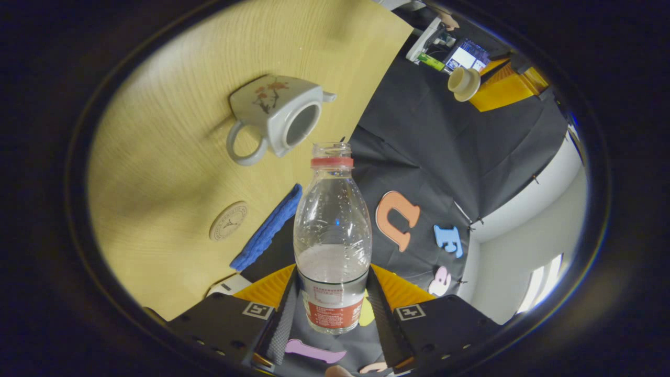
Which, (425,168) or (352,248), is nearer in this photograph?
(352,248)

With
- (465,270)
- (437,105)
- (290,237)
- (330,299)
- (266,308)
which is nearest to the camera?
(266,308)

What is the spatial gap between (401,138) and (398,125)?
11.0cm

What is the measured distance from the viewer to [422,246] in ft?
2.985

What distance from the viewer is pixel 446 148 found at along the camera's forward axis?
974 mm

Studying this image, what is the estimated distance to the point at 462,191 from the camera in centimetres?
116.5

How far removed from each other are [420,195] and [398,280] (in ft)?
3.714

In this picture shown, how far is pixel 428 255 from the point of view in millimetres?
907

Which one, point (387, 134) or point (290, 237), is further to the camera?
point (387, 134)

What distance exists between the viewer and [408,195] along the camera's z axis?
102.7 cm

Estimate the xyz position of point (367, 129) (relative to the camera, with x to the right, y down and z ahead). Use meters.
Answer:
(0.214, -0.498, 1.080)

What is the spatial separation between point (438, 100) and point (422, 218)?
87.1 centimetres

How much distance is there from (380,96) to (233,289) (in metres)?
1.302

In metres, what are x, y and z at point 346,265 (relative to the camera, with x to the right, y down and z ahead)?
(0.007, 0.054, 0.101)

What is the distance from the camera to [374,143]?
111.2 centimetres

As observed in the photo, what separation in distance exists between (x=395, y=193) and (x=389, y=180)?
10.3 centimetres

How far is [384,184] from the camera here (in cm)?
96.9

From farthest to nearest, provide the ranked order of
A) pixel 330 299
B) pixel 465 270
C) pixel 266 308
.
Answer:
pixel 465 270 → pixel 330 299 → pixel 266 308

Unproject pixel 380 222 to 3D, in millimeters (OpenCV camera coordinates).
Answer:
(234, 178, 852)

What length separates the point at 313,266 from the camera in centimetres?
10.2

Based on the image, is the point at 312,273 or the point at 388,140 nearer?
the point at 312,273

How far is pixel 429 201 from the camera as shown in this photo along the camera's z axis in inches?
44.01

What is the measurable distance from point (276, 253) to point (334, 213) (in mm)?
611
